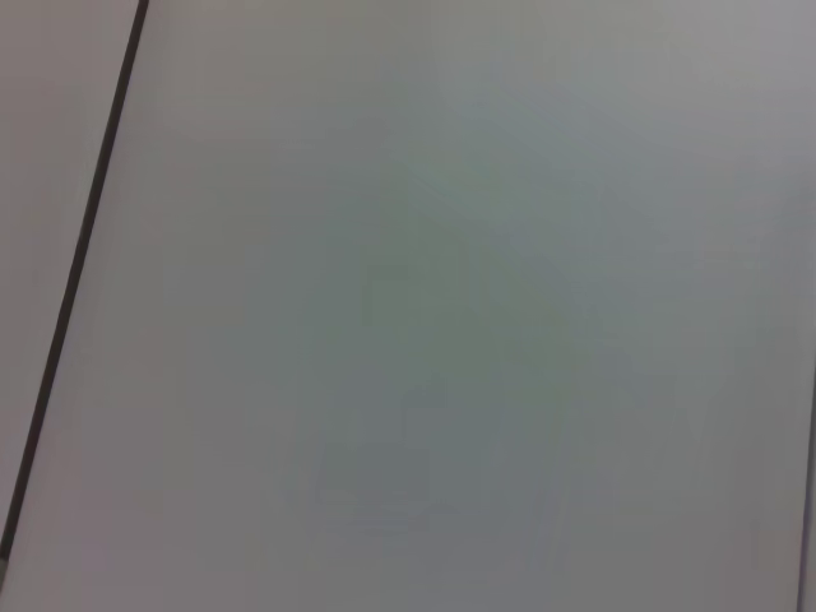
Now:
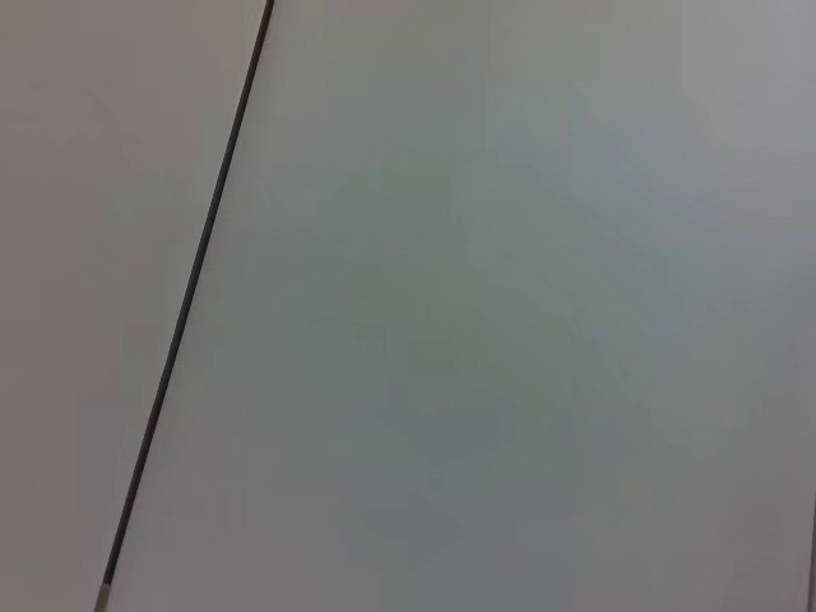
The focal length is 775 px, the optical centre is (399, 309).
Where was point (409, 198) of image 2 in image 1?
[360, 94]
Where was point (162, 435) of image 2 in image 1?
[65, 380]
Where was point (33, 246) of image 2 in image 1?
out of view
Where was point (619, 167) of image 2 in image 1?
[601, 61]
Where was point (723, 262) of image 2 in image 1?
[716, 170]
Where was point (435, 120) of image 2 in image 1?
[388, 0]
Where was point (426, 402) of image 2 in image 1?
[385, 334]
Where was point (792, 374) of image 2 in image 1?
[788, 295]
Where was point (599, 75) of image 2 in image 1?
out of view
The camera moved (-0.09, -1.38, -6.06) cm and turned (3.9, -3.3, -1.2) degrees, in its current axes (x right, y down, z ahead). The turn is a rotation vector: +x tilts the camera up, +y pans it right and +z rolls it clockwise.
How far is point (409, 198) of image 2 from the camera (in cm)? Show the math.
In image 1: (360, 94)
Lens distortion: small
Corrected for the turn = (360, 94) rotated by (-3.9, 3.3, 1.2) degrees = (409, 150)
Disparity in y = 150 - 198 = -48 px
Pixels from centre = 150 - 309 = -159 px
Depth = (focal length * move down - pixels from centre * move ahead) / disparity = (775 * (-1.38) - (-159) * (-6.06)) / (-48) = (-1069.5 - 963.54) / (-48) = -2033.04 / (-48) = 42.4 cm
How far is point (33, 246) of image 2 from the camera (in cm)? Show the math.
In image 1: out of view, so can't triangulate
Depth by eye ~ 36.2 cm
